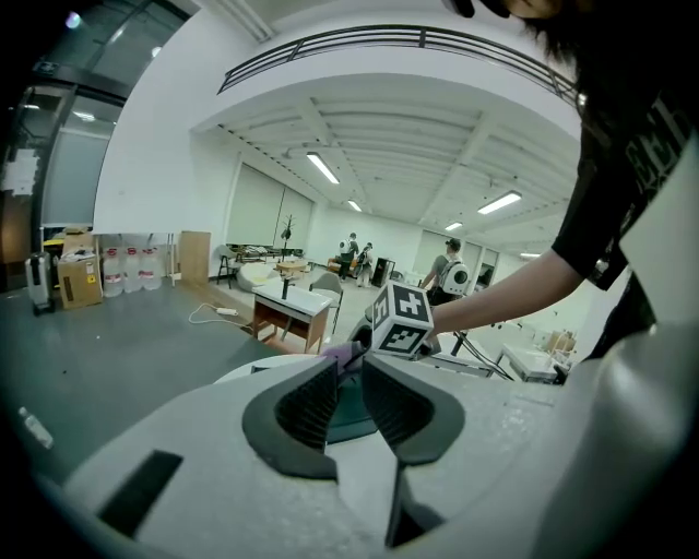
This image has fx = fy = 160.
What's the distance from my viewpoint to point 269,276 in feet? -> 11.2
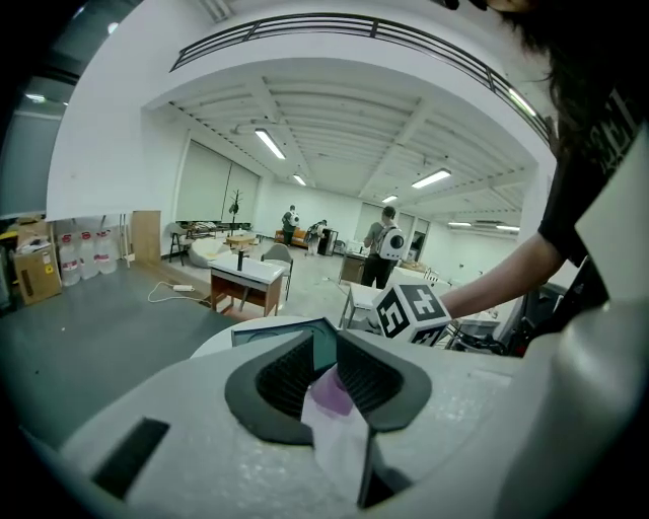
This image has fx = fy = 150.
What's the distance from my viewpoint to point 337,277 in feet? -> 12.9
